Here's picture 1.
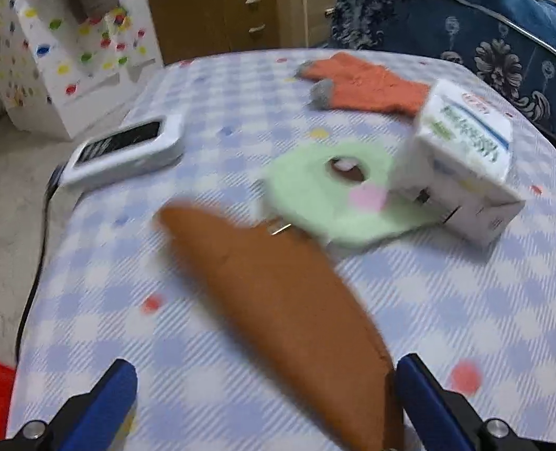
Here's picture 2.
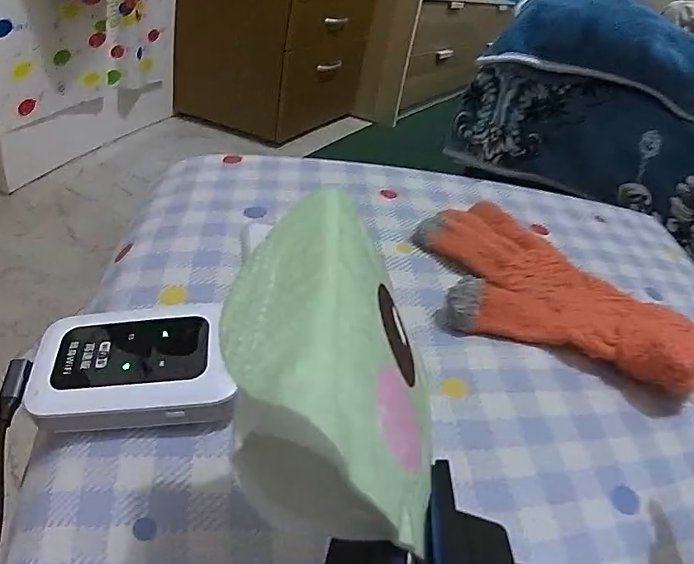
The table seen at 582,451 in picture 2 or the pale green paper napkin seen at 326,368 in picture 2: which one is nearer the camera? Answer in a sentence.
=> The pale green paper napkin is closer to the camera.
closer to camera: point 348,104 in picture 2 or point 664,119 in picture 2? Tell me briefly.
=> Looks like point 664,119 in picture 2.
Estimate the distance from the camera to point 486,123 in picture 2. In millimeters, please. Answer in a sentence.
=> It's about 590 mm away.
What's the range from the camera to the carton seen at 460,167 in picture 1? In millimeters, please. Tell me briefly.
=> Depth: 130 mm.
